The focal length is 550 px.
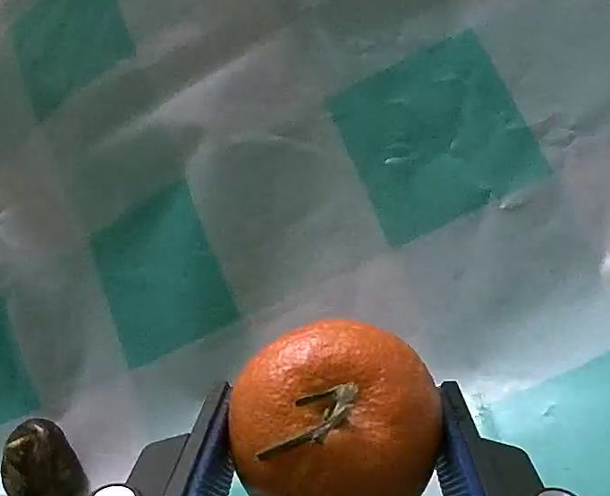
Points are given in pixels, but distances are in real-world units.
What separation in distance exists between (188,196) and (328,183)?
0.174ft

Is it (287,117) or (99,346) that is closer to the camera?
(287,117)

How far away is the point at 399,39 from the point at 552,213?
3.02 inches

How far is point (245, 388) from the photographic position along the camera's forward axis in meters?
0.10

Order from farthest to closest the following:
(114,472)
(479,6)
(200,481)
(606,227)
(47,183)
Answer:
(47,183)
(114,472)
(479,6)
(606,227)
(200,481)

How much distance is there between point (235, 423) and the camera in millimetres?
103

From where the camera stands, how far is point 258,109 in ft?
0.62

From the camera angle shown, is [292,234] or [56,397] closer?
[292,234]

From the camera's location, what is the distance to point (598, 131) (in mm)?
153

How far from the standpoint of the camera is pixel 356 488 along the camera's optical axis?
91 millimetres

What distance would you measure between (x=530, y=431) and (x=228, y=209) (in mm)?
124

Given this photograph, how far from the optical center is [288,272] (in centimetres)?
18.7

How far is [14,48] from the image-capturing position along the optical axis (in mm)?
219

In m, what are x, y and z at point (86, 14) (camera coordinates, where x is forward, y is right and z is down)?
(0.208, -0.094, -0.099)

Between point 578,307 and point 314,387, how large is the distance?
88mm

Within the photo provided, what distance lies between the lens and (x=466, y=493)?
0.269ft

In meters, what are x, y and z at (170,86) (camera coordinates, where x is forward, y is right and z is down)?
(0.199, -0.051, -0.061)

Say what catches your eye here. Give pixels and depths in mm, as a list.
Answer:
- checked tablecloth [512,134]: 164 mm
- orange mandarin [335,427]: 94 mm
